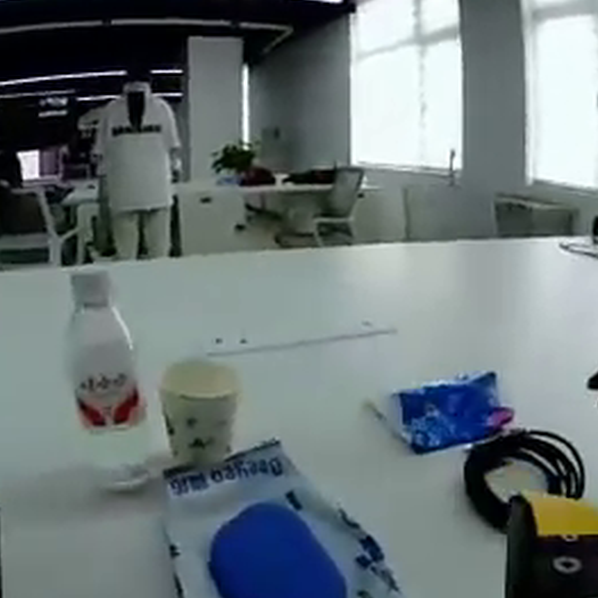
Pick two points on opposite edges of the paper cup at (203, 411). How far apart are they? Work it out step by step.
True size ≈ 5.4 cm
Edge pixels: (164, 411), (235, 411)
Size in the image = 235 − 164 = 71 px
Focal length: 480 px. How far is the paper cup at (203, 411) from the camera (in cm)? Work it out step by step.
Depth = focal length × true size ÷ size in the image = 480 × 5.4 ÷ 71 = 36.5 cm
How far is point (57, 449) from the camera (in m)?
0.404
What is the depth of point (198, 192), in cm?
340.9
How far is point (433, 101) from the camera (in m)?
3.547
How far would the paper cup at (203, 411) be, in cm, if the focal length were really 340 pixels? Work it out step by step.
Depth = focal length × true size ÷ size in the image = 340 × 5.4 ÷ 71 = 25.9 cm
